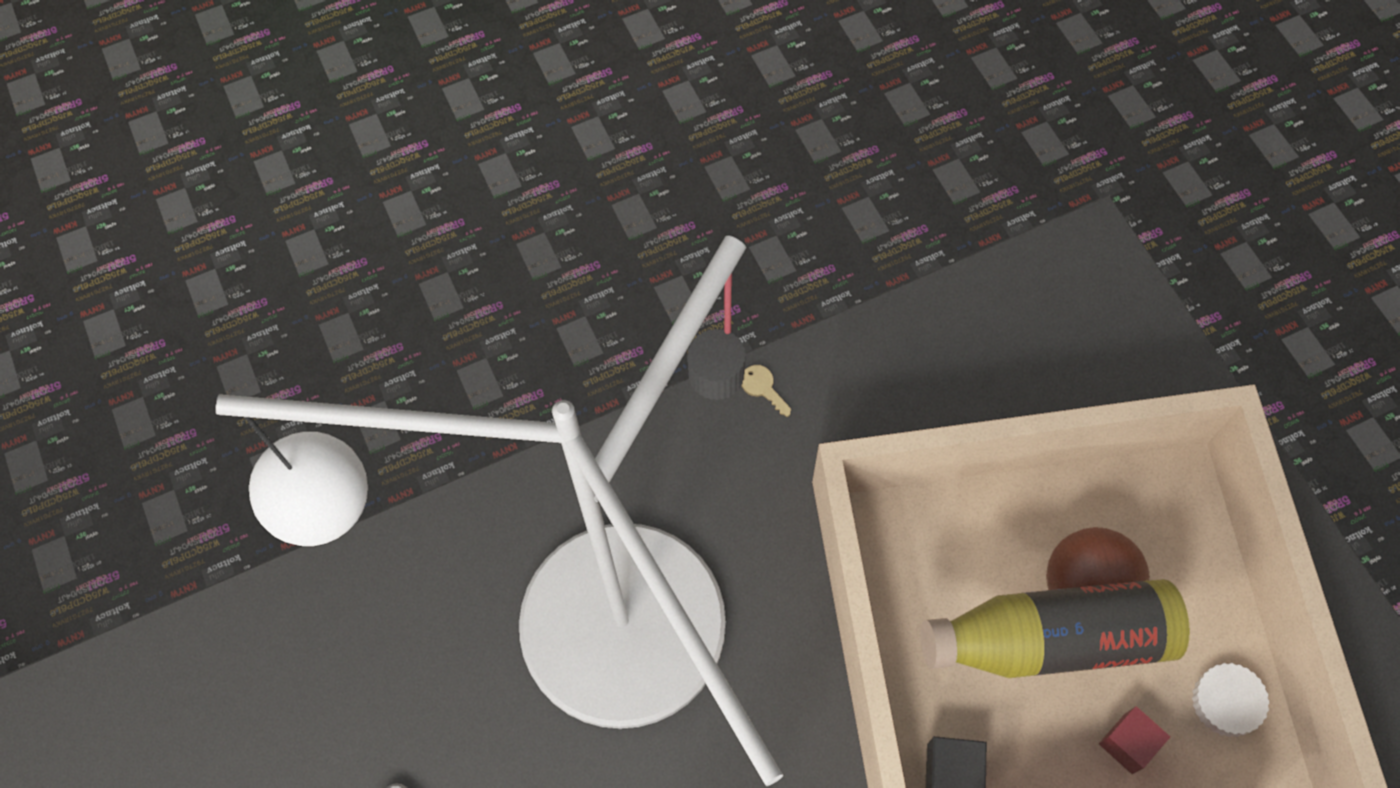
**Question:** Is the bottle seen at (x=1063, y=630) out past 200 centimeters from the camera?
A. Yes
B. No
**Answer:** B

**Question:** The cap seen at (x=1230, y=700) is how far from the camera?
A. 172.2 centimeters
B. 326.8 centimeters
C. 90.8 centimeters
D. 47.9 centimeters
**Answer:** C

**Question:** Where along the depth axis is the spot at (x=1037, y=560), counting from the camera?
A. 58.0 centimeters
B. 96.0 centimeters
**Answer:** B

